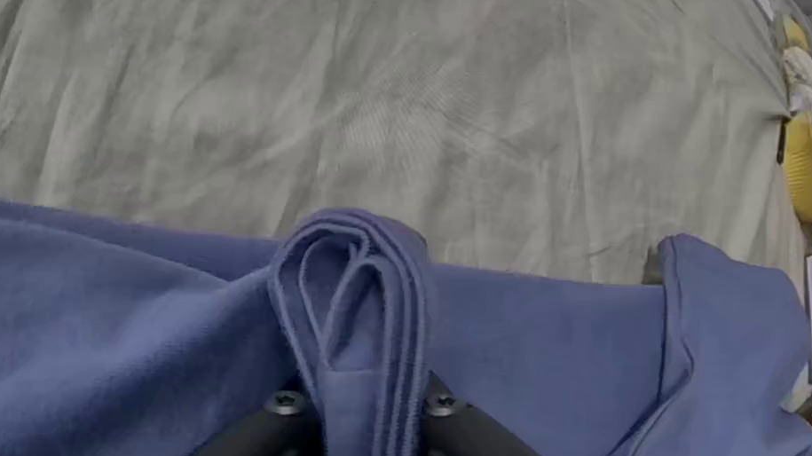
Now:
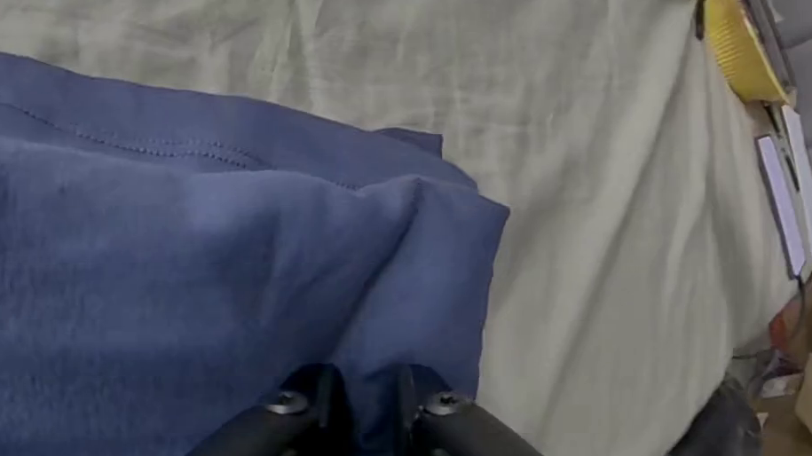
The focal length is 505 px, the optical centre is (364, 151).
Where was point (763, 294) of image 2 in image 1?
[790, 391]
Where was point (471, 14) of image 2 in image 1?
[659, 142]
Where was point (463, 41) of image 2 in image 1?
[655, 165]
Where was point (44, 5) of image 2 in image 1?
[436, 100]
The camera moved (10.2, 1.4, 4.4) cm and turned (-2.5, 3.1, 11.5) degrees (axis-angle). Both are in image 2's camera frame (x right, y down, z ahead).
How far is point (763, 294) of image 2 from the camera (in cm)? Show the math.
Same point in image 1: (790, 391)
Lens distortion: too large to triangulate
Depth by eye ≈ 34.3 cm
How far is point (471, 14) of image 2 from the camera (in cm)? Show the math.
Same point in image 1: (659, 142)
Lens distortion: too large to triangulate
Depth by eye ≈ 22.5 cm
